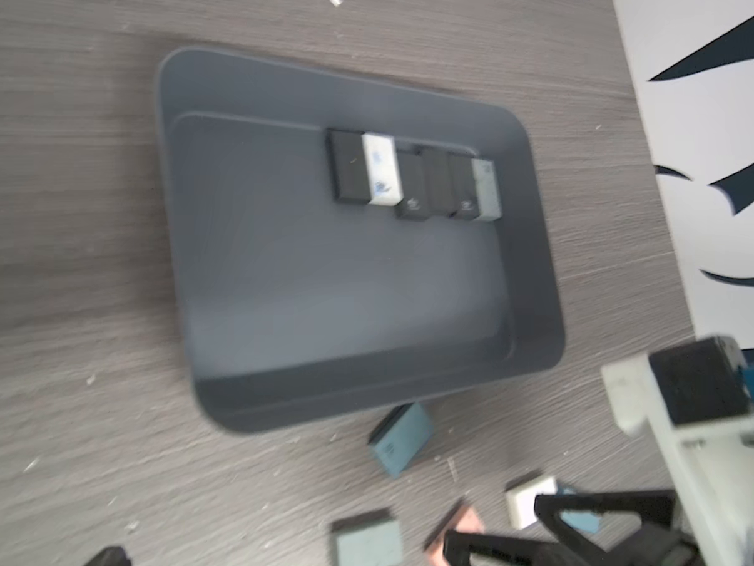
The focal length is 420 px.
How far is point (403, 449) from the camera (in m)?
0.277
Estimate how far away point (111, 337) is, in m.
0.217
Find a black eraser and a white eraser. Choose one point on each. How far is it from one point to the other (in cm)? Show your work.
Black eraser: pixel (412, 207), depth ≈ 30.3 cm
White eraser: pixel (378, 144), depth ≈ 29.8 cm
Gap in the image plane ≈ 4.7 cm
Depth gap = 30.3 - 29.8 = 0.5 cm
Straight-line distance = sqrt(gap in the image plane^2 + depth gap^2) = sqrt(4.7^2 + 0.5^2) = 4.7 cm
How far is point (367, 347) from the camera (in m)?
0.282
